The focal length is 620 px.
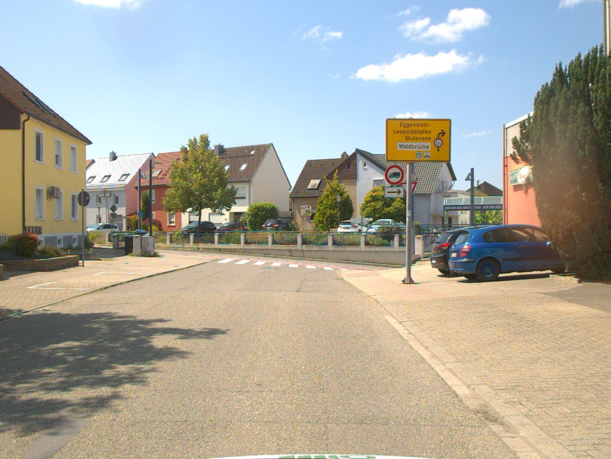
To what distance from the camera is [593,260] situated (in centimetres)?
1468

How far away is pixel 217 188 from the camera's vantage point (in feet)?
179

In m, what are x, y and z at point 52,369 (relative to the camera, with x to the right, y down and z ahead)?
(-2.80, 1.47, 6.79)

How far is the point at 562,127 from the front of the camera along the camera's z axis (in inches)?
551

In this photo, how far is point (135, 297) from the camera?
14434 mm

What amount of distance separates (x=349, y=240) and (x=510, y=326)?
3793 centimetres

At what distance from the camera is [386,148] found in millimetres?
18320

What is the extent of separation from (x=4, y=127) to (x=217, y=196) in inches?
911

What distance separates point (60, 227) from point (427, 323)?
33.0 m

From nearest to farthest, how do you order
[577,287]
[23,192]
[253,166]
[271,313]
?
1. [271,313]
2. [577,287]
3. [23,192]
4. [253,166]

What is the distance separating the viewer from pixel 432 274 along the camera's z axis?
2186 cm

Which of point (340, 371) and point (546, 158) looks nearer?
point (340, 371)

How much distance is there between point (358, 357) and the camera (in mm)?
7383

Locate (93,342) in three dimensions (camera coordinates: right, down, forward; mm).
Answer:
(-2854, 1447, 8265)

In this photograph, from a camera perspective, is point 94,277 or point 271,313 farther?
point 94,277

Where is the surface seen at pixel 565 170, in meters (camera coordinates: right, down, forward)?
(6.12, -1.33, 14.63)

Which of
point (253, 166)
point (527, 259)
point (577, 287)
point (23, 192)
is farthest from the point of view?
point (253, 166)

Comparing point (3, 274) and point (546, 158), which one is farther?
point (3, 274)

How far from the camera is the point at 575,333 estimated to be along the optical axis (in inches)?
334

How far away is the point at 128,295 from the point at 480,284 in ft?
29.3

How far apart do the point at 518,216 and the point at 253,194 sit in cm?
5294

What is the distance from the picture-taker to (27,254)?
73.0 ft

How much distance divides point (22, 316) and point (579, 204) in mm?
12216
